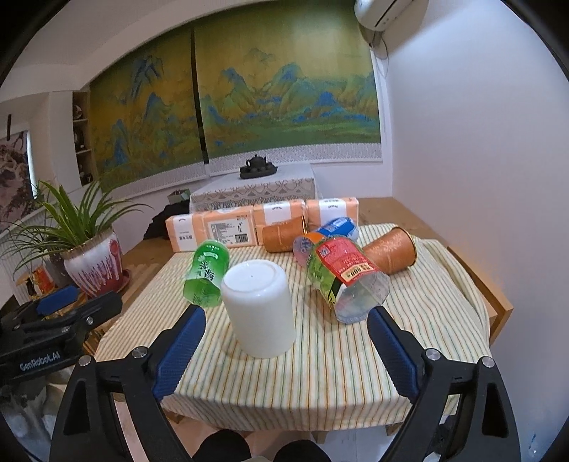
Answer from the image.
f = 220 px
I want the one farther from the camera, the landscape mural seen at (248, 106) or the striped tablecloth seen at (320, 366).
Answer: landscape mural
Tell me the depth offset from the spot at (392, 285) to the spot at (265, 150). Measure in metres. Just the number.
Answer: 1.38
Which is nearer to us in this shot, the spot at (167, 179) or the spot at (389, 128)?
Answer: spot at (389, 128)
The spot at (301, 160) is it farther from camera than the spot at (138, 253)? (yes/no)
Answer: yes
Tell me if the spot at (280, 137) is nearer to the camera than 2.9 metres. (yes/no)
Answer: yes
